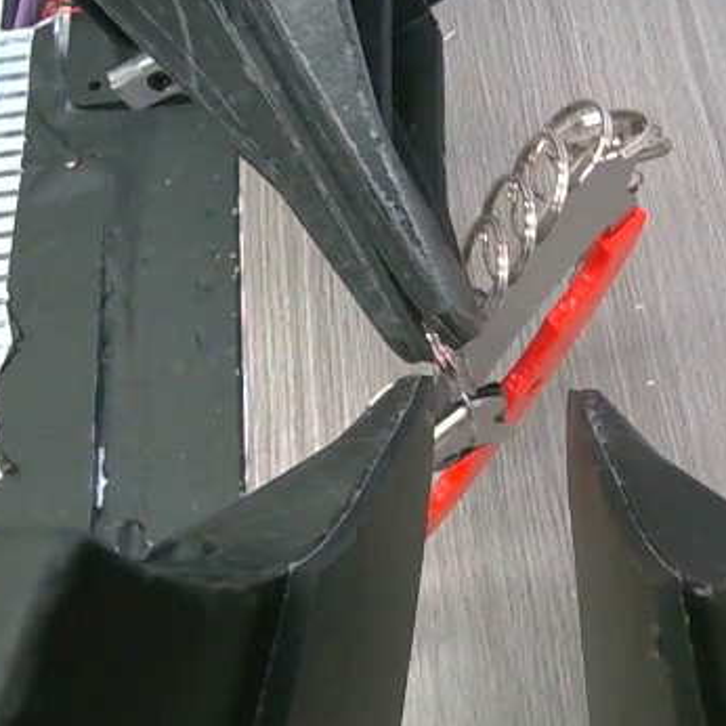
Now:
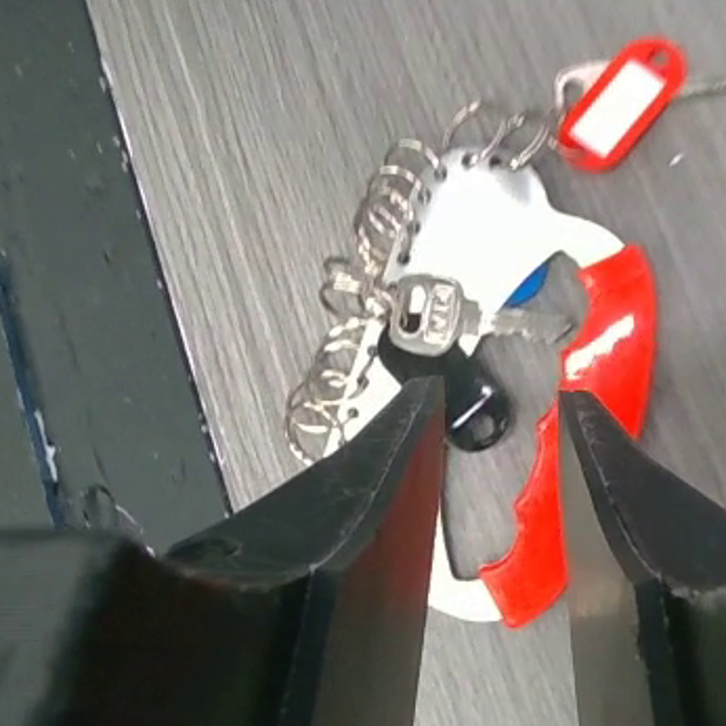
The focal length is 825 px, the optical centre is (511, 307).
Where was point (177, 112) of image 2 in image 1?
[288, 248]
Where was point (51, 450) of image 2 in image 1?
[104, 481]
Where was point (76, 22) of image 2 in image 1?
[227, 161]
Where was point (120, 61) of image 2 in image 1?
[253, 200]
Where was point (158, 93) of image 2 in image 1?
[277, 230]
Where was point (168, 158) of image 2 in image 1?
[272, 280]
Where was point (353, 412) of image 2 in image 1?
hidden
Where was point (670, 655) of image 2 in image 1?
on the gripper
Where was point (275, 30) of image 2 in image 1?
hidden
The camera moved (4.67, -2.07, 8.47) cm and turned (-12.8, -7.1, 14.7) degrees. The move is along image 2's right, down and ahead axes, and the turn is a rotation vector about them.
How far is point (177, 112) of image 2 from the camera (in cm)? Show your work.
Match in image 1: (288, 248)
Lens distortion: small
Without the rotation = (288, 248) rotated by (12.8, 7.1, -14.7) degrees = (357, 110)
Parallax in x = 357 - 177 = 180 px
Pixels from centre = 357 - 511 = -154 px
Depth = (focal length × move right - pixels from centre × move ahead) / parallax = (825 × 4.67 - (-154) × 8.47) / 180 = (3852.75 - (-1304.38)) / 180 = 5157.13 / 180 = 28.7 cm
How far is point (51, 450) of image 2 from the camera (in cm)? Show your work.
Match in image 1: (104, 481)
Lens distortion: small
Without the rotation = (104, 481) rotated by (12.8, 7.1, -14.7) degrees = (264, 369)
Parallax in x = 264 - 51 = 213 px
Pixels from centre = 264 - 511 = -247 px
Depth = (focal length × move right - pixels from centre × move ahead) / parallax = (825 × 4.67 - (-247) × 8.47) / 213 = (3852.75 - (-2092.09)) / 213 = 5944.84 / 213 = 27.9 cm
